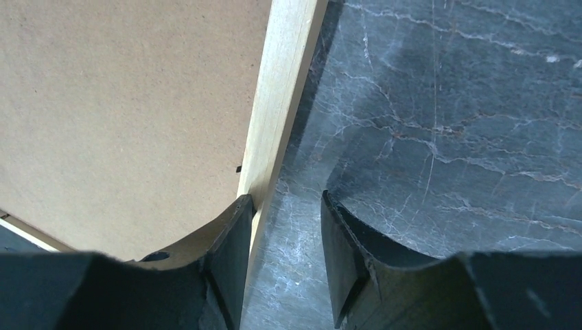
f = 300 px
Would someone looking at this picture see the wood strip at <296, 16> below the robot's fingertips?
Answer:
No.
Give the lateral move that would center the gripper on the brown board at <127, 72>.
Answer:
With respect to the gripper tips, the lateral displacement of the brown board at <127, 72> is 7.9 centimetres left.
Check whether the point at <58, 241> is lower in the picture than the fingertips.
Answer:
Yes.
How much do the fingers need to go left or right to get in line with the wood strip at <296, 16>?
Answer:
The lateral shift required before the jaws line up with the wood strip at <296, 16> is 0.4 centimetres right.
